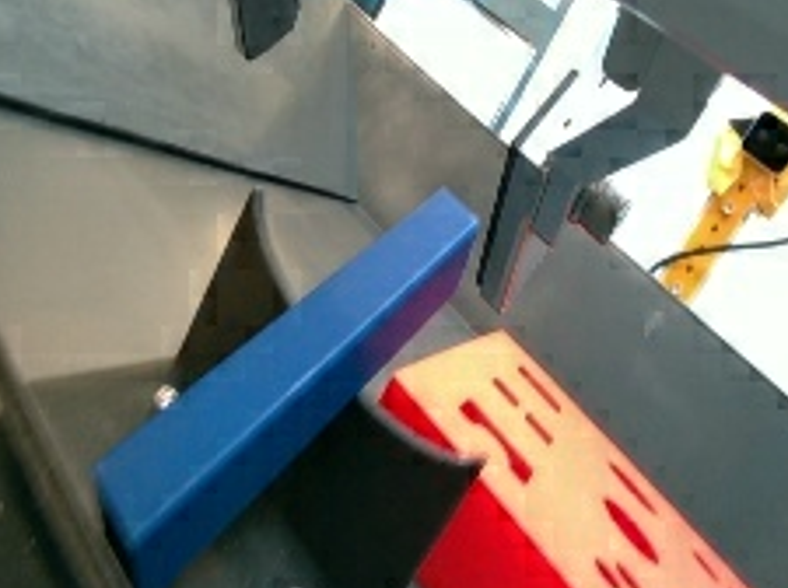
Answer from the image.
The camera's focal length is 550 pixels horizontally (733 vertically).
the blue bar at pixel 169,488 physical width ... 3.3 cm.
